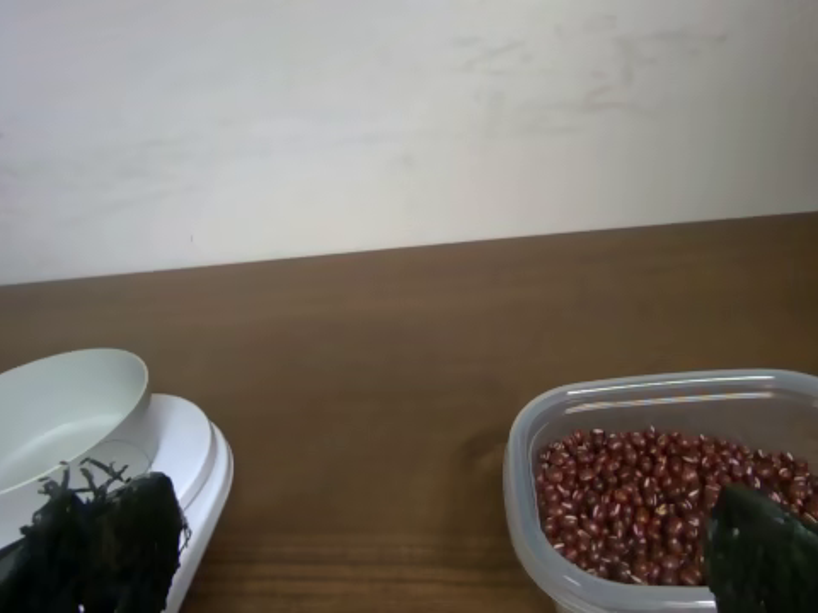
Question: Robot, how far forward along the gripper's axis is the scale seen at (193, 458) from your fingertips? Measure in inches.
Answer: 6.9

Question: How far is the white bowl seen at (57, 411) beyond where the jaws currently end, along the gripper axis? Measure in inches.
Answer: 7.9

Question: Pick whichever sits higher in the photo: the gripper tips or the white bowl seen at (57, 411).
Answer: the white bowl seen at (57, 411)

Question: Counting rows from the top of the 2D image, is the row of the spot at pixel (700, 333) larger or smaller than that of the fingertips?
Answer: smaller

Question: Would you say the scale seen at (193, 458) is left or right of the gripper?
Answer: left

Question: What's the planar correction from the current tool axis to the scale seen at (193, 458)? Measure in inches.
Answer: 5.7 left; 5.4 down

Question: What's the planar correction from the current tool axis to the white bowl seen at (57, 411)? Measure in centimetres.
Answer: 23.8 left; 12.4 down

